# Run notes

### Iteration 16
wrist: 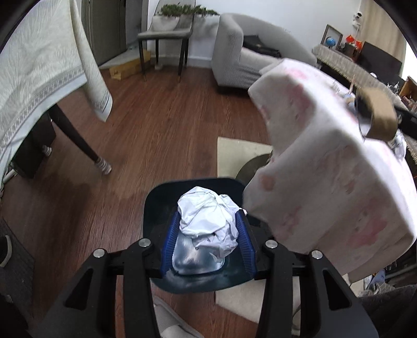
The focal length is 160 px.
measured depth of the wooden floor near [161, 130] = 80.3 centimeters

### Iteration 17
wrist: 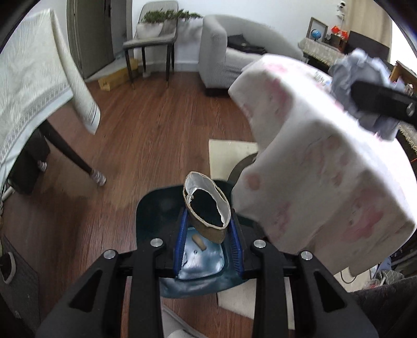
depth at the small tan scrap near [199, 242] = 50.8 centimeters
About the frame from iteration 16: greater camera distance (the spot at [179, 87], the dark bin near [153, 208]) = the spot at [179, 87]
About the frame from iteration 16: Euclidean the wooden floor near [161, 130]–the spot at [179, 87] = 51.8 centimeters

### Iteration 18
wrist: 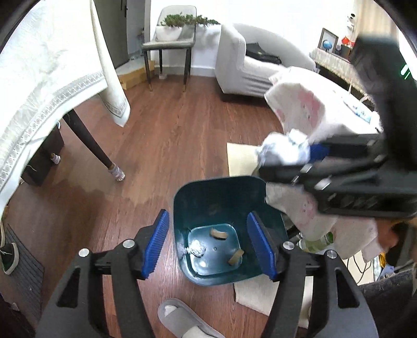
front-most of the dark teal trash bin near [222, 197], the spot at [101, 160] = the dark teal trash bin near [222, 197]
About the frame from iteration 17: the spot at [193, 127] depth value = 87.8 centimeters
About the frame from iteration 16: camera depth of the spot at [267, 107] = 24.3 centimeters

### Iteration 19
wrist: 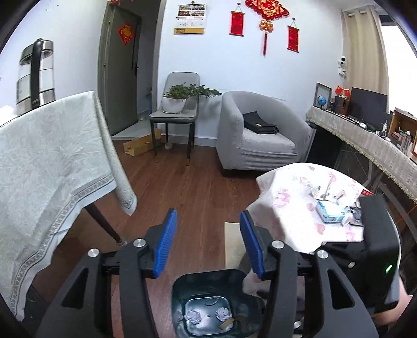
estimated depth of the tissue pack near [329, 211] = 26.4 centimeters
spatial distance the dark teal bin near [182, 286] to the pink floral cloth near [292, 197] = 40.9 centimeters
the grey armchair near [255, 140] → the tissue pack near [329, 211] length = 89.8 centimeters
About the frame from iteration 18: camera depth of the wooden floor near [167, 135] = 85.6 centimeters
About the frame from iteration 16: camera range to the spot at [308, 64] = 78.3 centimeters

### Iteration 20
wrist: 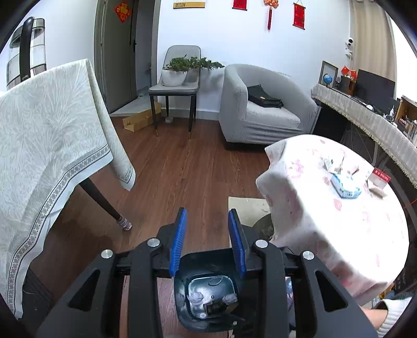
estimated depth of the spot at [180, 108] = 167.6 centimeters

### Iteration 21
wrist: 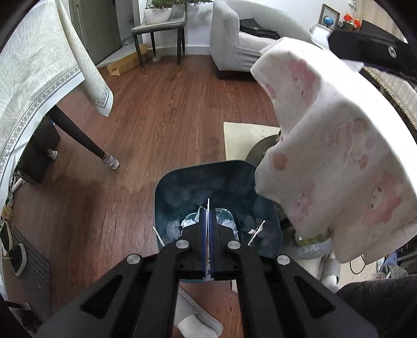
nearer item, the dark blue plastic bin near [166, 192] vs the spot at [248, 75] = the dark blue plastic bin near [166, 192]
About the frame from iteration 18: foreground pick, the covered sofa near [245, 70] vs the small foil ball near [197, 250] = the small foil ball
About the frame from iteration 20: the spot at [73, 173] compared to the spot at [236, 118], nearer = the spot at [73, 173]
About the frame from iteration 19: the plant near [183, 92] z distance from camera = 115.7 centimeters
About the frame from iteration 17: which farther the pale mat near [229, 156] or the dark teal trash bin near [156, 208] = the pale mat
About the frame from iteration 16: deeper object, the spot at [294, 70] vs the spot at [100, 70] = the spot at [100, 70]
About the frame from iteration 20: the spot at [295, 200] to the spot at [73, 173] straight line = 46.7 centimeters
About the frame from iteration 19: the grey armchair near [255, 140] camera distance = 110.0 centimeters
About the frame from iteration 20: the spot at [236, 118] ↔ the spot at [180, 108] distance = 88.0 centimeters
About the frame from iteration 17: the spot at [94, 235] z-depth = 47.9 centimeters
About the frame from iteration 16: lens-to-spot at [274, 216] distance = 25.0 centimeters
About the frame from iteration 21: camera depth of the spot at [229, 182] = 42.2 centimeters
